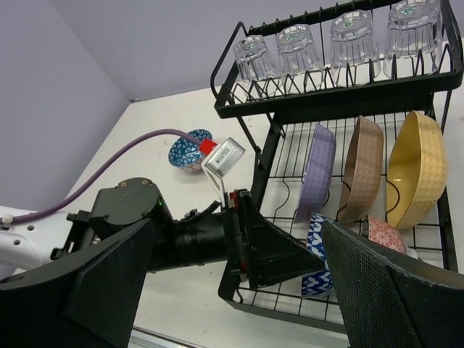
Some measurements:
- Suppose the planner mirrors the frame horizontally. Which side, left or right, holds the lavender plate at (321, 157)?
1: right
2: left
- 2
- Rotating the image by a full turn, which half holds the blue patterned bowl at (317, 284), right or left?
1: right
2: left
- 1
